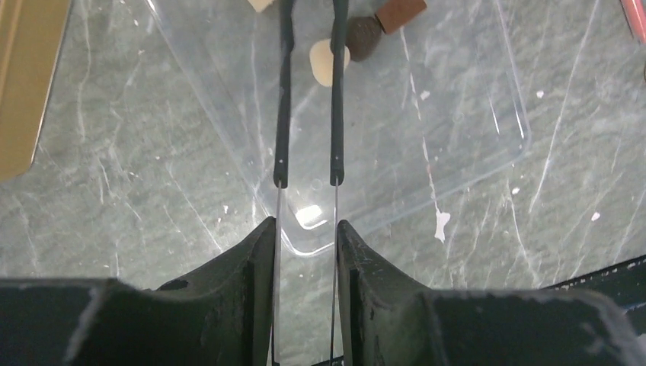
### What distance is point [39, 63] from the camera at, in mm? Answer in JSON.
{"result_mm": 232}

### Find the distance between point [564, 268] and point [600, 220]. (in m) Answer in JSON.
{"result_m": 0.07}

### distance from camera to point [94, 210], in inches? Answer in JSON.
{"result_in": 11}

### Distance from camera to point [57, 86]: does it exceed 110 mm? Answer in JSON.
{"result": true}

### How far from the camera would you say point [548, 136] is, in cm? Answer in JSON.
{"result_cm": 32}

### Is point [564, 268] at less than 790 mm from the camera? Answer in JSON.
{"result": true}

